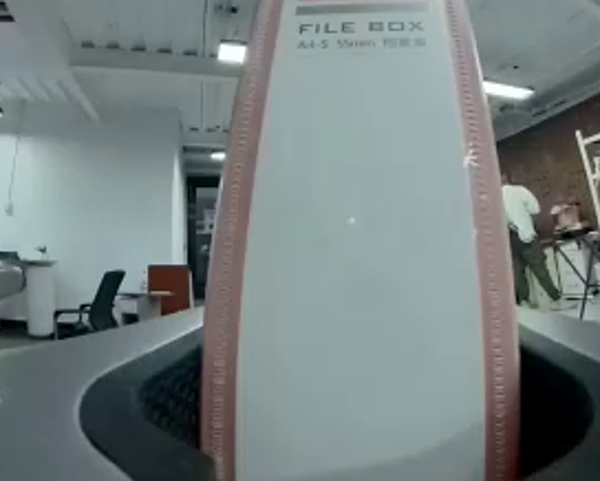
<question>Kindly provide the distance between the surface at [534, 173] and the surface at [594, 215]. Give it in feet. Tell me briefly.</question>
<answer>Roughly 3.4 ft in a straight line.</answer>
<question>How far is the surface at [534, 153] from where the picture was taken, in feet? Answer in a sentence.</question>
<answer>Its depth is about 12.6 ft.</answer>
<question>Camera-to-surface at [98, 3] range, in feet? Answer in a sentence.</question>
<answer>The depth is 6.5 ft.</answer>
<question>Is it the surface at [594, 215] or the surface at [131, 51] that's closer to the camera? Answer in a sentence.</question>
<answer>The surface at [131, 51] is nearer.</answer>
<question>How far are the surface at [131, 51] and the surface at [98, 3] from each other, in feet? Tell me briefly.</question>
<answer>Around 2.1 ft.</answer>
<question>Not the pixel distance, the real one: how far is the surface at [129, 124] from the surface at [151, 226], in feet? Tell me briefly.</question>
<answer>Estimated: 4.1 ft.</answer>
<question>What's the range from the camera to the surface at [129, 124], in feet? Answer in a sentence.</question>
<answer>It's about 12.6 ft away.</answer>
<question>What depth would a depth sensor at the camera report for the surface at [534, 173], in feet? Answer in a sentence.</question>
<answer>I'd say 12.7 ft.</answer>
